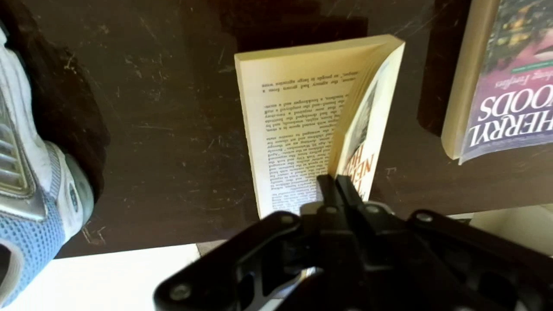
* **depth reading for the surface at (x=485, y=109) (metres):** 0.236
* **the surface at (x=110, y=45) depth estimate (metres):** 0.221
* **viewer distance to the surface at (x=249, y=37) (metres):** 0.226
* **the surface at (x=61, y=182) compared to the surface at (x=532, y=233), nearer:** surface at (x=61, y=182)
